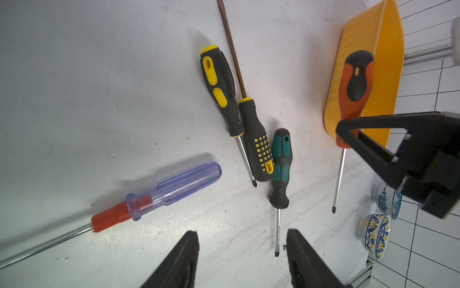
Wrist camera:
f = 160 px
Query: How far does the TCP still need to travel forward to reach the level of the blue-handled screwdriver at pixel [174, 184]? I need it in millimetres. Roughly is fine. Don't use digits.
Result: Forty-nine millimetres.
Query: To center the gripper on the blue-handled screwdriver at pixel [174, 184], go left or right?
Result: Left.
